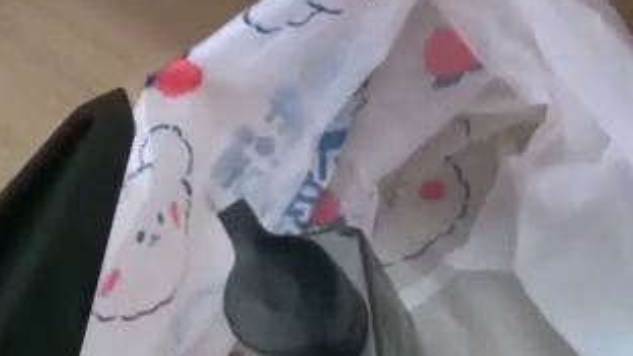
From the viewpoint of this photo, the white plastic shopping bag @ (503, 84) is 28.2 cm away.
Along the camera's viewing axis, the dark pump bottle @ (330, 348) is 17.5 cm out.
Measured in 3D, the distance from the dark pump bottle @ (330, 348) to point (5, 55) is 36.6 cm.
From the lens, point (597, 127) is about 24.1 cm away.
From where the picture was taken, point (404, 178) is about 30.7 cm away.
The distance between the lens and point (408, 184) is 30.7 cm.
